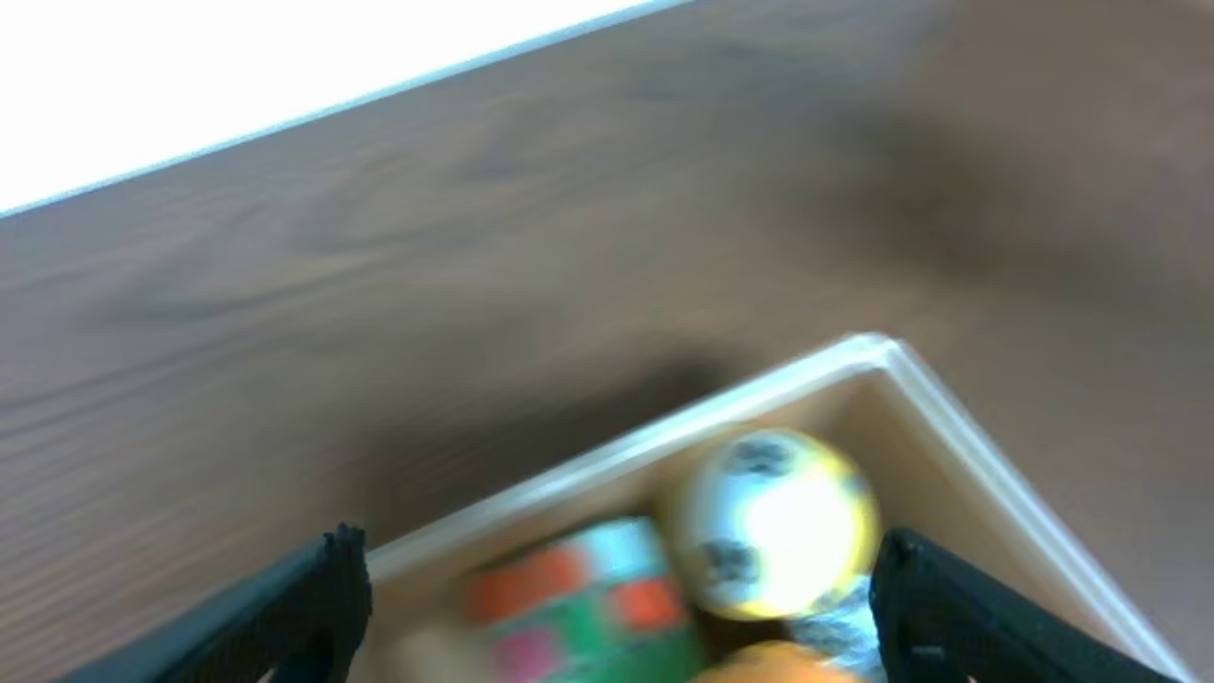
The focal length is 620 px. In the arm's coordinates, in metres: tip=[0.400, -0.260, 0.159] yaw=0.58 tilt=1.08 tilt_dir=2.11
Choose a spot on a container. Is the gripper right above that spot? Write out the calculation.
Container: pixel (858, 391)
Spot straight below the gripper: (576, 667)
Error right in the image: about 0.095 m
Error up in the image: about 0.086 m
Image right, in the arm's axes = (cos(yaw), sin(yaw)) = (cos(0.58), sin(0.58)) = (0.836, 0.548)
Image up, in the arm's axes = (-sin(yaw), cos(yaw)) = (-0.548, 0.836)
Move = error right * image right + error up * image up = 0.095 * (0.836, 0.548) + 0.086 * (-0.548, 0.836) = (0.032, 0.124) m
Goal = tip + move = (0.400, -0.260) + (0.032, 0.124) = (0.432, -0.136) m
Length of the move = sqrt(0.032^2 + 0.124^2) = 0.128 m
Lined up (within 0.02 m)? 0.128 >= 0.02, so no
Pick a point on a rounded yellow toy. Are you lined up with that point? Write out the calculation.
Rounded yellow toy: pixel (769, 509)
Spot straight below the gripper: (576, 667)
Error right in the image: about 0.055 m
Error up in the image: about 0.040 m
Image right, in the arm's axes = (cos(yaw), sin(yaw)) = (cos(0.58), sin(0.58)) = (0.836, 0.548)
Image up, in the arm's axes = (-sin(yaw), cos(yaw)) = (-0.548, 0.836)
Move = error right * image right + error up * image up = 0.055 * (0.836, 0.548) + 0.040 * (-0.548, 0.836) = (0.024, 0.064) m
Goal = tip + move = (0.400, -0.260) + (0.024, 0.064) = (0.424, -0.196) m
Length of the move = sqrt(0.024^2 + 0.064^2) = 0.068 m
Lined up (within 0.02 m)? 0.068 >= 0.02, so no
